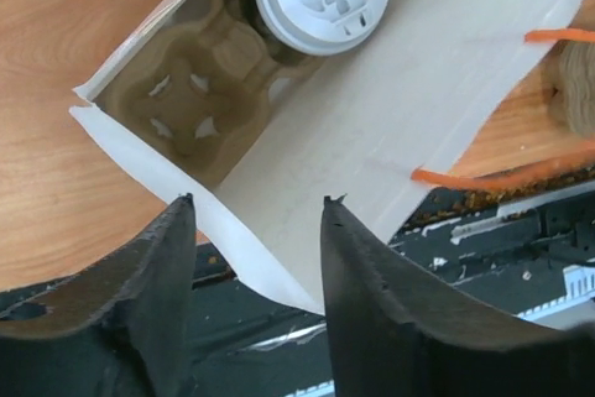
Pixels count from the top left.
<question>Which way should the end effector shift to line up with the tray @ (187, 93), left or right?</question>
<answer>Left</answer>
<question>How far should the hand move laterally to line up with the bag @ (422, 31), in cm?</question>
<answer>Right 8.7 centimeters</answer>
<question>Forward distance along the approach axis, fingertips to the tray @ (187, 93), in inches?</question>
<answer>8.4 inches</answer>
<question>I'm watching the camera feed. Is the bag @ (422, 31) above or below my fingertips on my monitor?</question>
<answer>Above</answer>
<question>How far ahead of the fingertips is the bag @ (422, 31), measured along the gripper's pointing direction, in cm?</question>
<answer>15.2 centimeters</answer>
